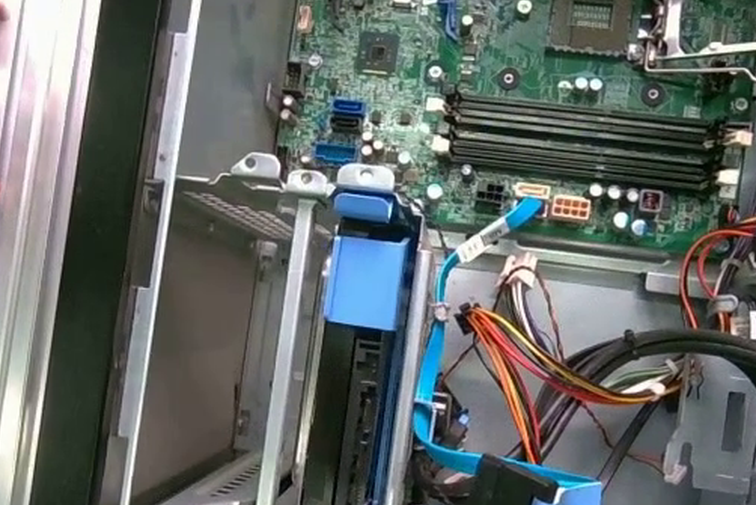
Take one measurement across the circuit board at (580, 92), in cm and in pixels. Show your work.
True span ≈ 24.6 cm
Edges: (288, 77), (751, 101)
Apparent span = sqrt((751 - 288)^2 + (101 - 77)^2) = 464 px
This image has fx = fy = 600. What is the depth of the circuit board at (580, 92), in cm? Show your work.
Depth = focal length * true span / apparent span = 600 * 24.6 / 464 = 31.8 cm
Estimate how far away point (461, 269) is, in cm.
33.5
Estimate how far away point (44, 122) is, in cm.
36.6
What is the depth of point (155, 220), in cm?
17.8
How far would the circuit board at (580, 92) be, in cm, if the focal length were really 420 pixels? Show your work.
Depth = focal length * true span / apparent span = 420 * 24.6 / 464 = 22.3 cm
